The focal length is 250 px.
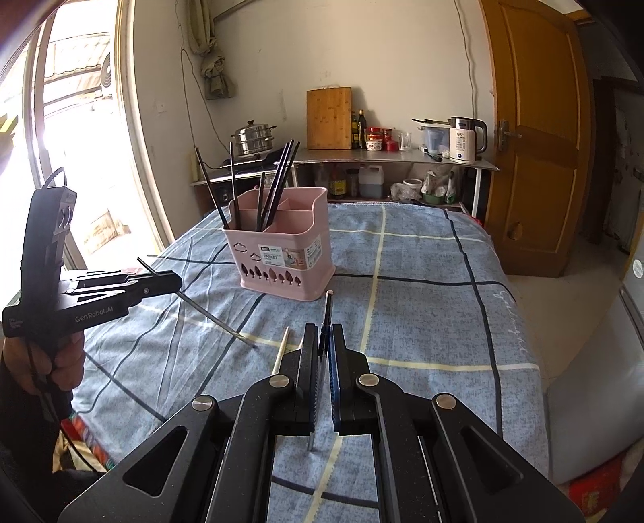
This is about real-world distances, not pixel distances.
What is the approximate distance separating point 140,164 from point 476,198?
1.918m

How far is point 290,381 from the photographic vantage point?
7.8cm

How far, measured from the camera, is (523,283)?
1.239 metres

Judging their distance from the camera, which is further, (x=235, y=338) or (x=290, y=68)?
(x=290, y=68)

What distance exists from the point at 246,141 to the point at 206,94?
2.001ft

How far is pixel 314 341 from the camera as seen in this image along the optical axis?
10.5 cm

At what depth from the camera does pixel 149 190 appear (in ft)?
3.966

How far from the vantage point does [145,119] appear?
973 mm

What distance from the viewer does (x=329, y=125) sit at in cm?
142.8

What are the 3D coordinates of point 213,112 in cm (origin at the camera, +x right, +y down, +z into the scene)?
(-79.8, -117.4, 144.9)

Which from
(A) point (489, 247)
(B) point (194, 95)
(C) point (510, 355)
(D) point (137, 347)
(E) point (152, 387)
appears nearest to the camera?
(C) point (510, 355)

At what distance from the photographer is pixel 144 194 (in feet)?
3.903

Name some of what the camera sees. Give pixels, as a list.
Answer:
- dark chopstick (328, 308)
- slim metallic chopstick (213, 318)

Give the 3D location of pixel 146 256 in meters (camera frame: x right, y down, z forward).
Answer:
(-1.729, -0.138, 2.025)

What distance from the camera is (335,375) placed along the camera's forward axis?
0.273 feet

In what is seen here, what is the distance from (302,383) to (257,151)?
156.6 cm

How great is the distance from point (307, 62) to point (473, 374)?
1.848 m
